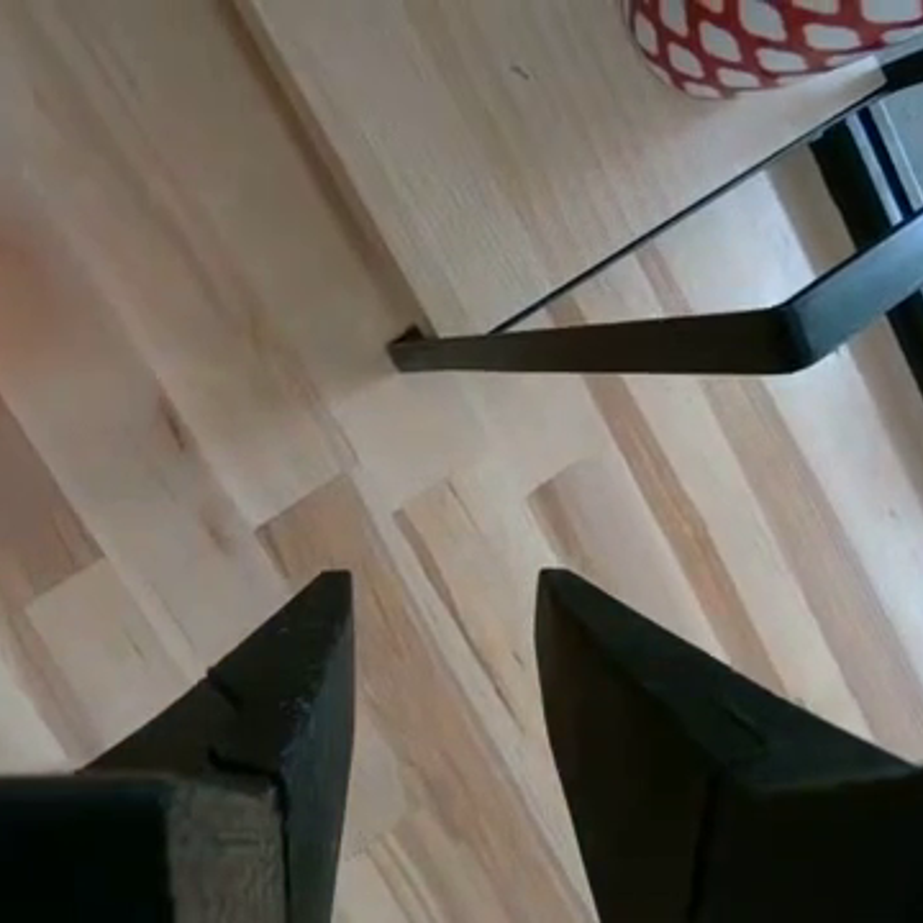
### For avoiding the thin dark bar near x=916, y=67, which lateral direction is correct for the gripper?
left

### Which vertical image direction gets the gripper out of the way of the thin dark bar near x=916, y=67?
down

